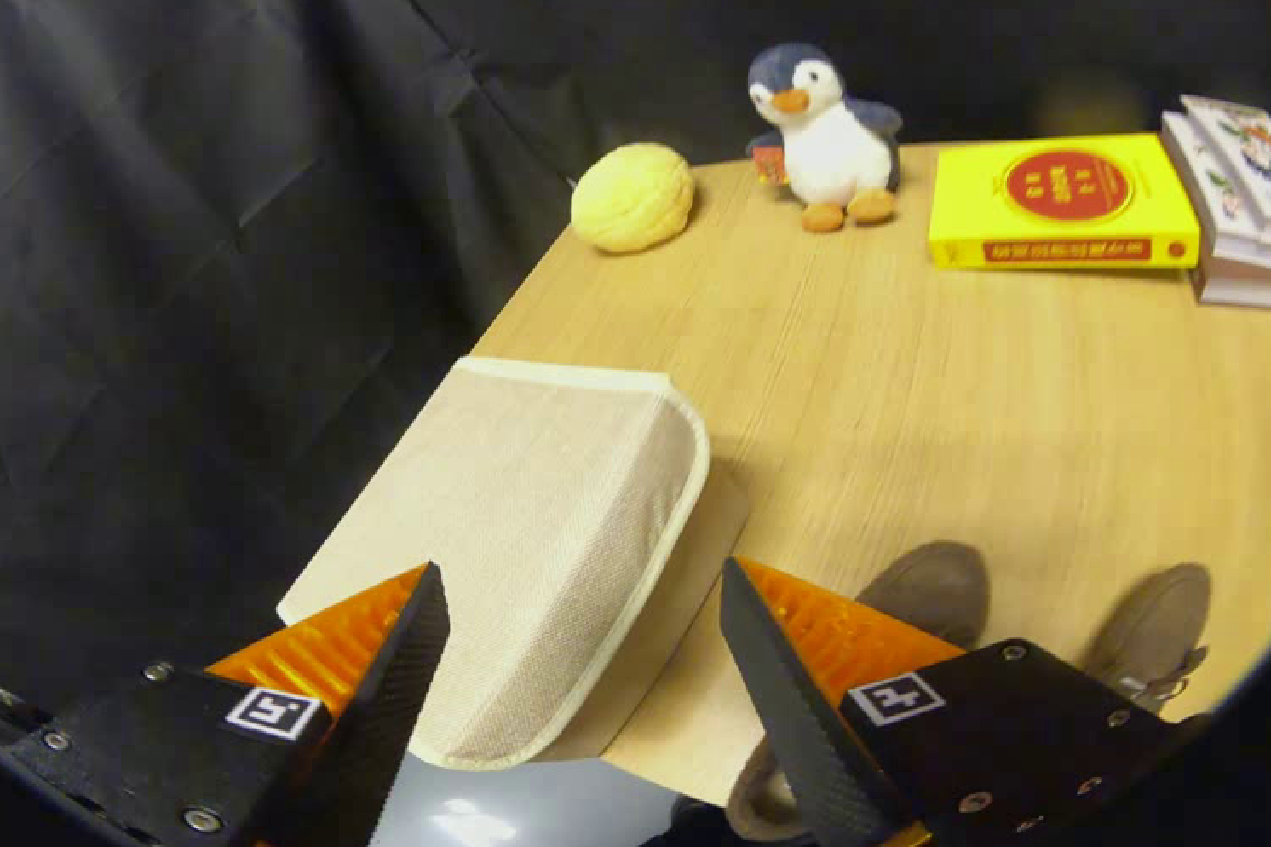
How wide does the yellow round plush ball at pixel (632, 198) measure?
about 15.3 cm
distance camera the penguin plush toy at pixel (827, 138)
about 51.5 cm
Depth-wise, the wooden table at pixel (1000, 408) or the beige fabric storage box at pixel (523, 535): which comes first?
the beige fabric storage box
